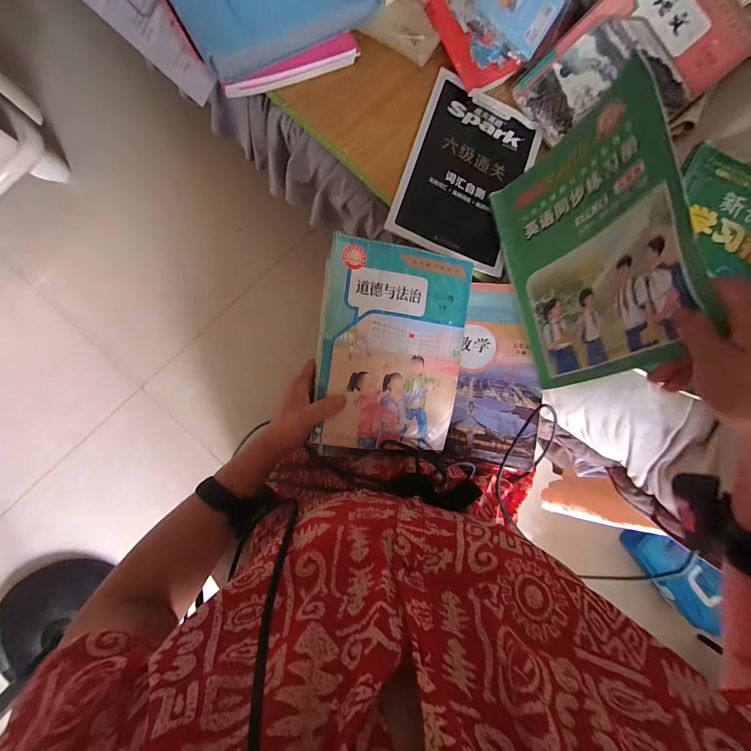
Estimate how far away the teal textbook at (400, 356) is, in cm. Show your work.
Edges: (395, 244), (371, 450)
Real span ≈ 26.5 cm
Span in the image = √((395 - 371)² + (450 - 244)²) = 207 px
Focal length ≈ 330 px
Distance from the camera = focal length × real span / span in the image = 330 × 26.5 / 207 = 42.2 cm
